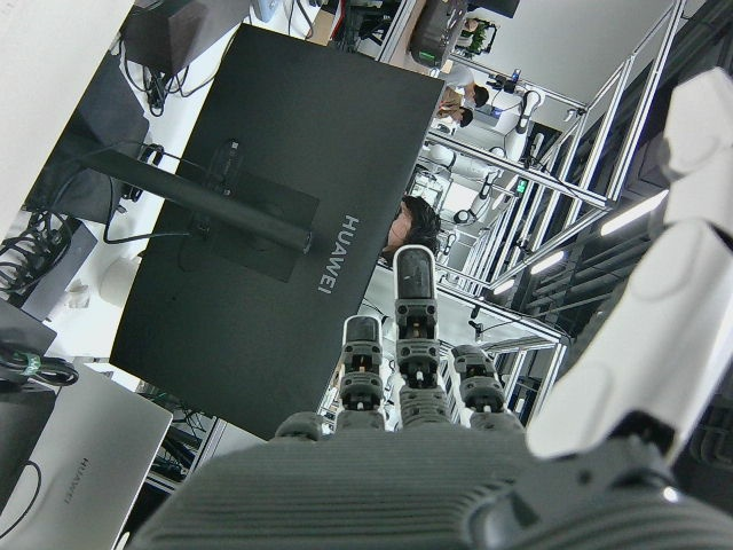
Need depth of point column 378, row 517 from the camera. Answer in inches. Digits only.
3.8

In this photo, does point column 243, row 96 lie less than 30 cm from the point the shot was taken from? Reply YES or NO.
NO.

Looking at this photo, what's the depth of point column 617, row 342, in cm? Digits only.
9.7

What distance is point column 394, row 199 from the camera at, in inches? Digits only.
27.3

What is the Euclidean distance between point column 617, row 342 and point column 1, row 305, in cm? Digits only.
72.4

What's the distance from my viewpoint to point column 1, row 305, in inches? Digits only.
25.0

